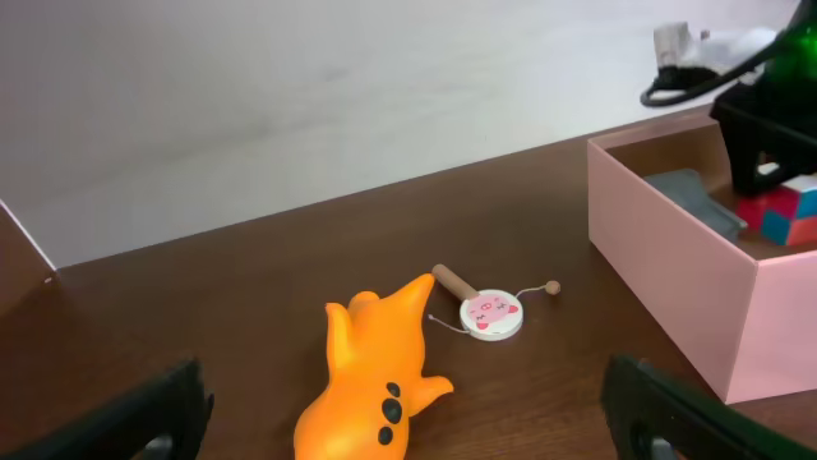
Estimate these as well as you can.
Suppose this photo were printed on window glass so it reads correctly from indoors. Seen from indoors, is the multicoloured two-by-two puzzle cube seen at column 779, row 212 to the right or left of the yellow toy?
Right.

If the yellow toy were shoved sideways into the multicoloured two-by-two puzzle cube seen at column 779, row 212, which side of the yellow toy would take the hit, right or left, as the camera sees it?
Right.

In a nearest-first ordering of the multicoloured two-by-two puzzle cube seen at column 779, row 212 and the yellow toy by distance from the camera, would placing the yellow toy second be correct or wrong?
Wrong.

